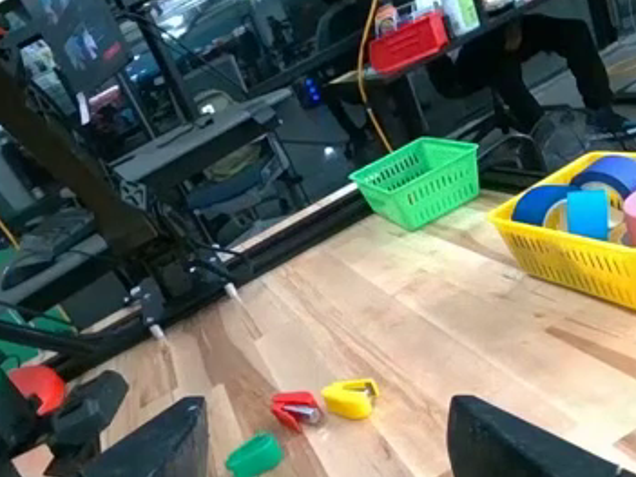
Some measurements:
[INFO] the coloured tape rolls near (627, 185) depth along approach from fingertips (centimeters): 32.6
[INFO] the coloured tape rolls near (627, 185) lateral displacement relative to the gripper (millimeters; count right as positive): +235
